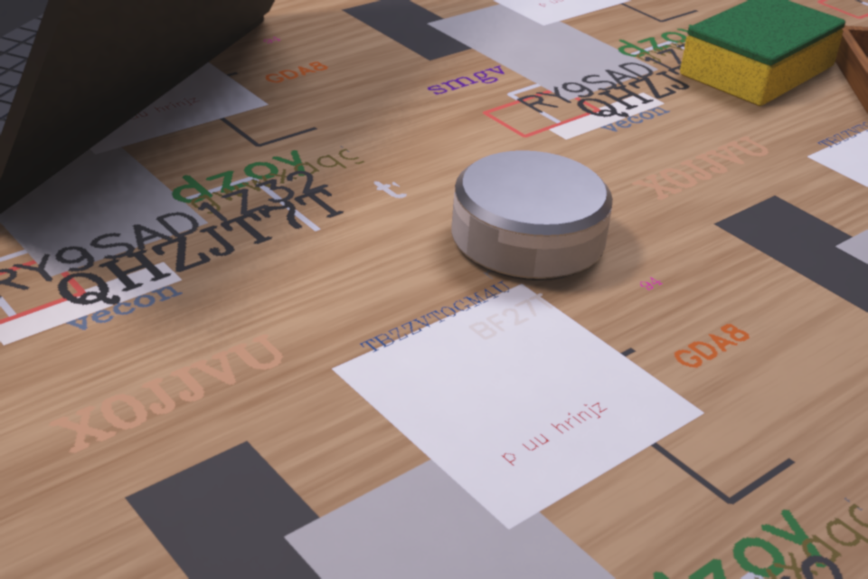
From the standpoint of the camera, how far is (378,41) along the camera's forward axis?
85.1cm

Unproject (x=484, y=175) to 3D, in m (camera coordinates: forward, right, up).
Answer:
(0.629, 0.027, 0.061)

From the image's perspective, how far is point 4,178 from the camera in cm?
60.7

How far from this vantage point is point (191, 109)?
0.747 m

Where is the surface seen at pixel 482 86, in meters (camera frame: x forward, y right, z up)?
(0.799, 0.033, 0.139)

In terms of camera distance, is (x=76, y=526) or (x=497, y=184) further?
(x=497, y=184)

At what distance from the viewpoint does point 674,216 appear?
0.673 m

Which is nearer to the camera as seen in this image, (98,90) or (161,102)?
(98,90)

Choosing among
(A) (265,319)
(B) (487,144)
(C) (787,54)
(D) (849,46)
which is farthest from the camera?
(D) (849,46)

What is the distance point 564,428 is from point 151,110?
1.216 ft

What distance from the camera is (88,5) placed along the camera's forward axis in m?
0.551

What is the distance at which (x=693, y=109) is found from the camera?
788 millimetres

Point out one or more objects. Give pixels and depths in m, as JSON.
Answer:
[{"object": "sponge", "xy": [761, 48], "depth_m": 0.788}]

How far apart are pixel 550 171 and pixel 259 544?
10.94 inches

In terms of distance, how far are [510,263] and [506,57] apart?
0.926 feet

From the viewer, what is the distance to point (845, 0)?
97.2cm

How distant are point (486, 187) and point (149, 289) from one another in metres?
0.182

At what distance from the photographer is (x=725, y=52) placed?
0.798 meters
